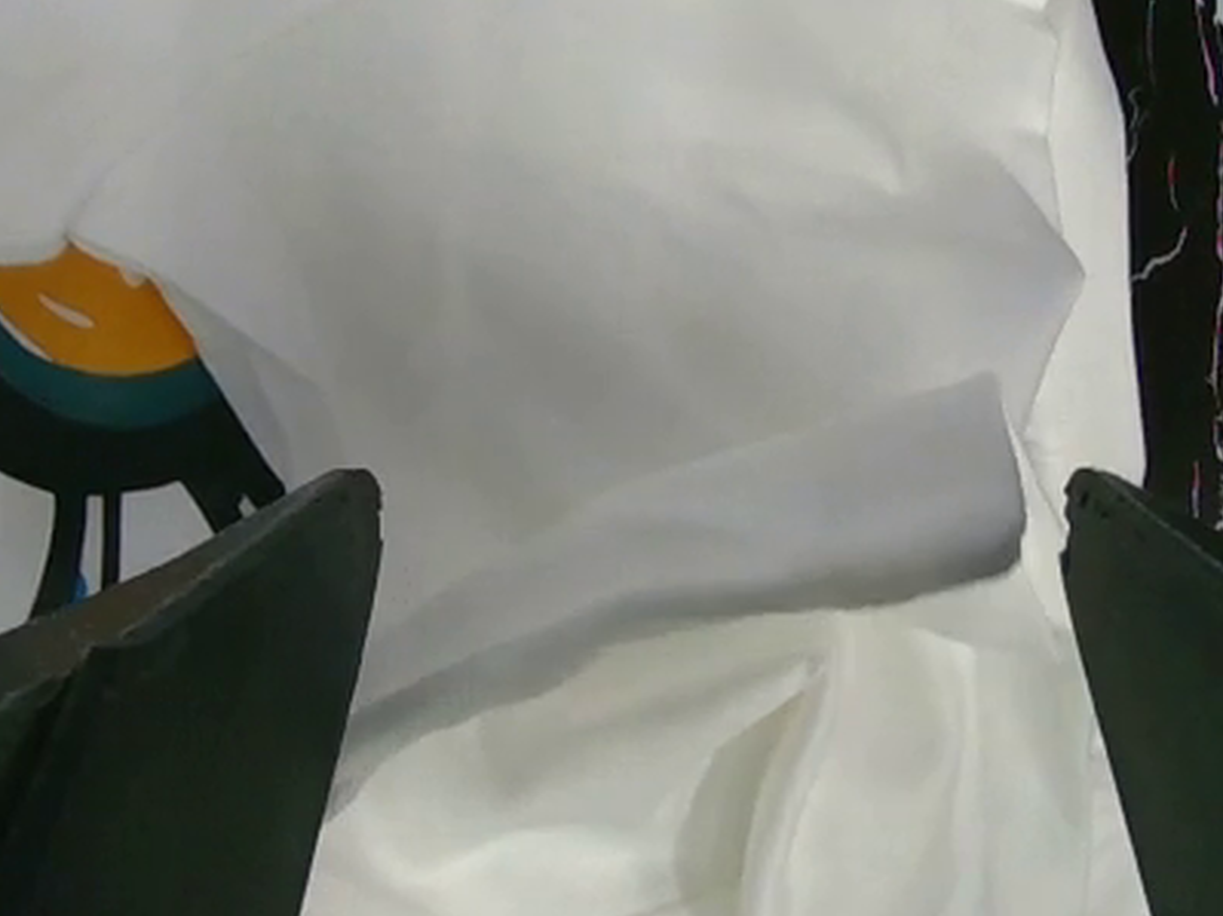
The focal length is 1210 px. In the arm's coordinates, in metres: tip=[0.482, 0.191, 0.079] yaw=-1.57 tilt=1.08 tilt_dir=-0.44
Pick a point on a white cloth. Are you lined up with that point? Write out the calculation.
White cloth: at (547, 10)
Spot straight below the gripper: (472, 483)
Error right in the image ≈ 0.012 m
Error up in the image ≈ 0.082 m
Image right, in the arm's axes = (cos(yaw), sin(yaw)) = (cos(-1.57), sin(-1.57)) = (0.001, -1.000)
Image up, in the arm's axes = (-sin(yaw), cos(yaw)) = (1.000, 0.001)
Move = error right * image right + error up * image up = 0.012 * (0.001, -1.000) + 0.082 * (1.000, 0.001) = (0.082, -0.012) m
New position = tip + move = (0.482, 0.191) + (0.082, -0.012) = (0.564, 0.179) m
Distance to move = sqrt(0.082^2 + (-0.012)^2) = 0.083 m
Lined up (within 0.02 m)? 0.083 >= 0.02, so no
